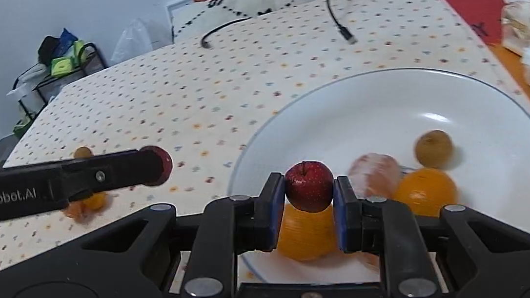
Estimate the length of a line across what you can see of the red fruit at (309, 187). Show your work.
Actual size ≈ 1.9 cm
Edge pixels: (309, 161), (309, 211)
Size in pixels = 211 - 161 = 50 px
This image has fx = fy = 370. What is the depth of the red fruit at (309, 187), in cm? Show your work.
Distance from the camera = focal length × actual size / size in pixels = 370 × 1.9 / 50 = 14.1 cm
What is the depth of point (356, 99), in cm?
29.8
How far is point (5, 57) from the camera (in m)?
1.76
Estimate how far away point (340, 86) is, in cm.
30.2
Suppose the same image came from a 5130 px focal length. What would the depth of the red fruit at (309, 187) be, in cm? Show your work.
Distance from the camera = focal length × actual size / size in pixels = 5130 × 1.9 / 50 = 194.9 cm
